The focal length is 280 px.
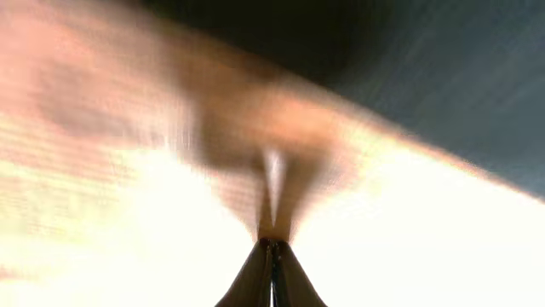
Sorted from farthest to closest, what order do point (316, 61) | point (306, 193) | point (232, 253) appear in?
point (232, 253)
point (306, 193)
point (316, 61)

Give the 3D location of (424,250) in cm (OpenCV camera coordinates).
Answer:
(5.3, 3.4, 9.7)

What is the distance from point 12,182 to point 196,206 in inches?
2.12

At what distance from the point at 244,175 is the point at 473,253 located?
0.287 feet

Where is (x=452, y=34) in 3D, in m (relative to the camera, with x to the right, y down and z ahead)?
(0.034, -0.023, 0.052)

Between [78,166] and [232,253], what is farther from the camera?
[232,253]

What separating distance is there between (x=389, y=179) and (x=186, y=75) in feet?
0.191

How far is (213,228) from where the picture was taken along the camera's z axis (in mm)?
92

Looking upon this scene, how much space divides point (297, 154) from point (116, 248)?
0.258 ft

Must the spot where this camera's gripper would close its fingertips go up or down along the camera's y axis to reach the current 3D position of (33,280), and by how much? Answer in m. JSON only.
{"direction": "down", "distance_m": 0.021}

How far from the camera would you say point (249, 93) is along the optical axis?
0.061 m

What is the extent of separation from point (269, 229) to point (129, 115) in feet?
0.178

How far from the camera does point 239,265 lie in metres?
0.106

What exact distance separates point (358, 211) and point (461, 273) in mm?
59

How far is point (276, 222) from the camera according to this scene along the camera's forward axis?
0.089m

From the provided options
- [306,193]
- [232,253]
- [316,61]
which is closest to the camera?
[316,61]

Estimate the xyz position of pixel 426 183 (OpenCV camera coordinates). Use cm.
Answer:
(4.2, 0.8, 7.7)

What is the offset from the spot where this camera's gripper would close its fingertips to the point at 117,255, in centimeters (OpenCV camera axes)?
(-5.8, 0.5, 0.9)

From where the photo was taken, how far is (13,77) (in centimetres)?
5.9

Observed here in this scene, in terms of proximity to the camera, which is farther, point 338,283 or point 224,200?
point 338,283

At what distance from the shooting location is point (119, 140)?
0.070 metres

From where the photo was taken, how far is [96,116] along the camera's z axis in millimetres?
66

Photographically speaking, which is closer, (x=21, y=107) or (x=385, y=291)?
(x=21, y=107)

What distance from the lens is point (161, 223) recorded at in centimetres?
9.1

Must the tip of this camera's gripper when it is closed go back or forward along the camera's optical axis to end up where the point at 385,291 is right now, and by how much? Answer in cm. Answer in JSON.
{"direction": "forward", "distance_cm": 2.2}

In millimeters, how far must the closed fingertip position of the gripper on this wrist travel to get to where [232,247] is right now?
14

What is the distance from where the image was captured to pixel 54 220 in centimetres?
9.2
